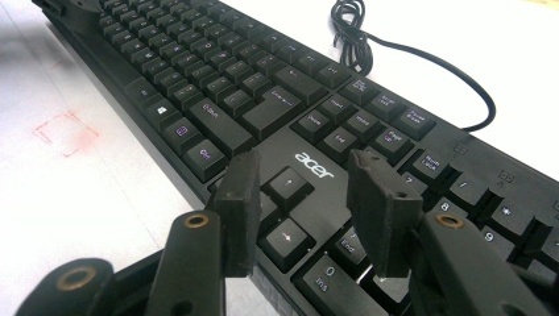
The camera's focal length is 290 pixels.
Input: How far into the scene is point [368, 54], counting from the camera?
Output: About 19.7 centimetres.
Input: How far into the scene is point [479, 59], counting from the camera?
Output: About 22.9 centimetres.
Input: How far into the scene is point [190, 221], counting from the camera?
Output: About 6.9 centimetres.
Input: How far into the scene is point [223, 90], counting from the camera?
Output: About 18.1 centimetres.
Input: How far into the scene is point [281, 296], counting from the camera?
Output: About 11.6 centimetres.
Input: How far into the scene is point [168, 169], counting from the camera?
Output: About 16.5 centimetres.
